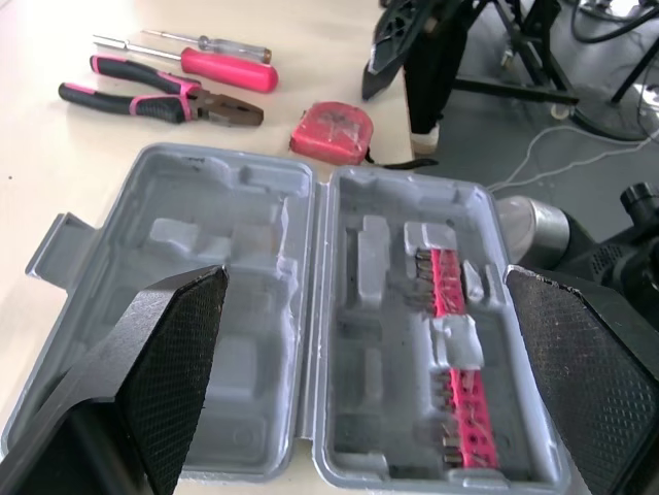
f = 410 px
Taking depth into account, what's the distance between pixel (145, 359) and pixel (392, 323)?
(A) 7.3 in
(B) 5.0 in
(A) 7.3 in
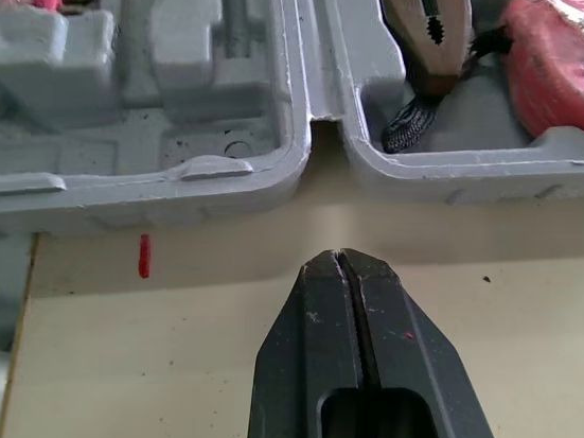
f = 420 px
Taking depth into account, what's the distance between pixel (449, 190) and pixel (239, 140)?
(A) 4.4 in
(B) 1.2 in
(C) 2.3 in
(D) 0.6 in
(C) 2.3 in
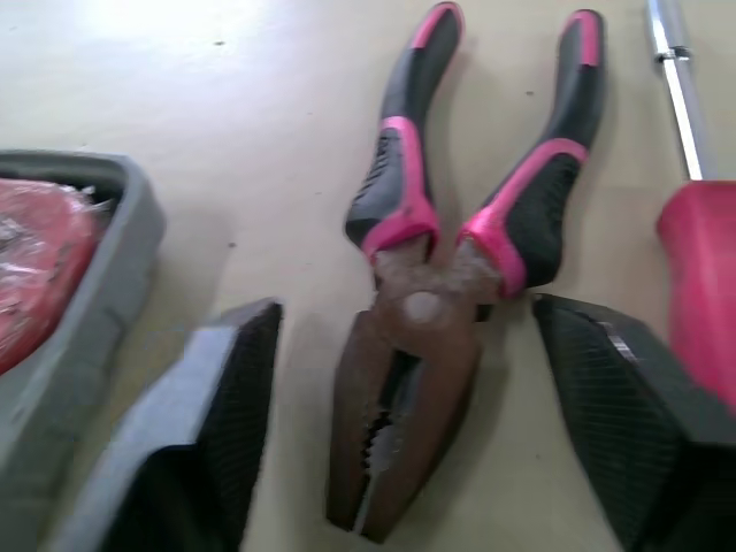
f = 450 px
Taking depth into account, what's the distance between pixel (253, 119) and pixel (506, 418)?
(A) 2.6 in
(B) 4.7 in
(B) 4.7 in
